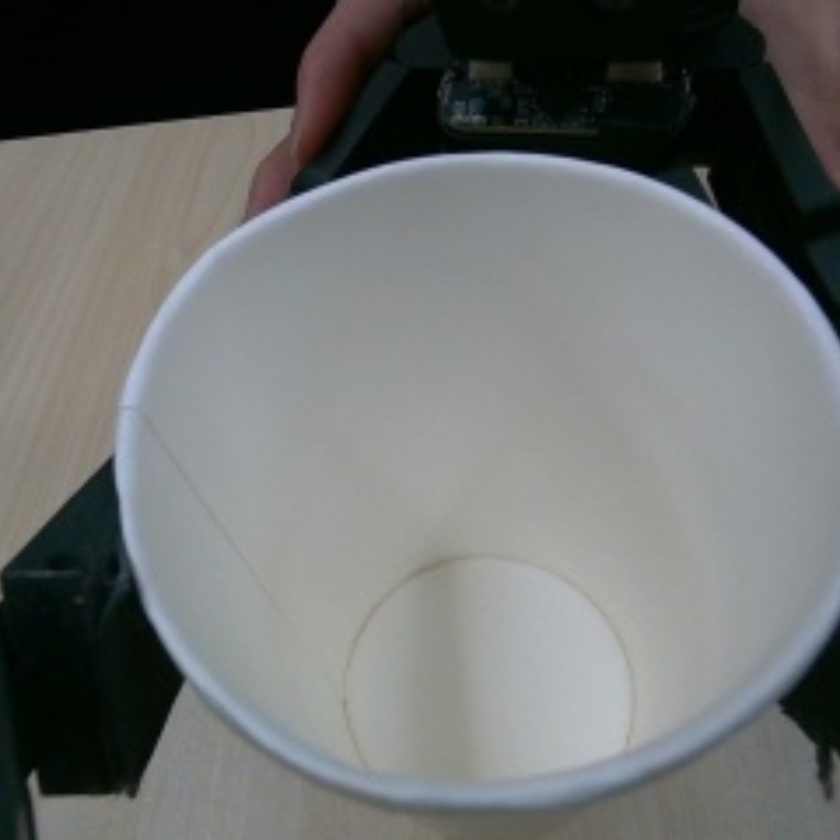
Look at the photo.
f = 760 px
Input: How much is the width of the white paper cup at 495,481? Give it in millimeters. No need to be exact. Leave out the unit.
Output: 64
Input: For this image, determine the depth of the white paper cup at 495,481. Give it in millimeters. No need to be exact. Leave out the unit.
Output: 128
